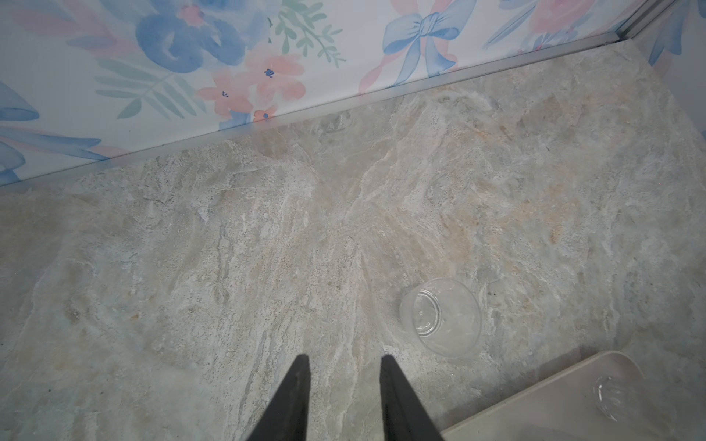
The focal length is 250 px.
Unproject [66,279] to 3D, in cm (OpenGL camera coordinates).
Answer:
(-34.1, -6.2, -29.9)

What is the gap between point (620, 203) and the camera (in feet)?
1.282

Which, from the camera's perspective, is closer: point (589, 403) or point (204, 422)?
point (204, 422)

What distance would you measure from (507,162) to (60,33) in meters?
0.550

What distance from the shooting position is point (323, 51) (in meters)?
0.336

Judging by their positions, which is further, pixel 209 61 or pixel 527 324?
pixel 527 324

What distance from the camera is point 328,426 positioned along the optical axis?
281 mm

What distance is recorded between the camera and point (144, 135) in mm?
347

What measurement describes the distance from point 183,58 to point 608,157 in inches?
25.21

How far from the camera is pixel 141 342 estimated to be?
28.8 cm

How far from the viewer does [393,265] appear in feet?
1.104

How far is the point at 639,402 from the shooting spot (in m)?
0.312

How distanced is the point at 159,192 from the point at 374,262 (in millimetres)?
306

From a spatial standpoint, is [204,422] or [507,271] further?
[507,271]

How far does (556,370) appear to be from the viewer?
1.042 feet

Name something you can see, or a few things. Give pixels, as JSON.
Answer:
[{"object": "small clear glass", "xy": [611, 394]}]

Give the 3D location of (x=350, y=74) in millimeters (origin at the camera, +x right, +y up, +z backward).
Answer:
(4, 218, -385)

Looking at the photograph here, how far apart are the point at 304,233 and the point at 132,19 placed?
0.871ft
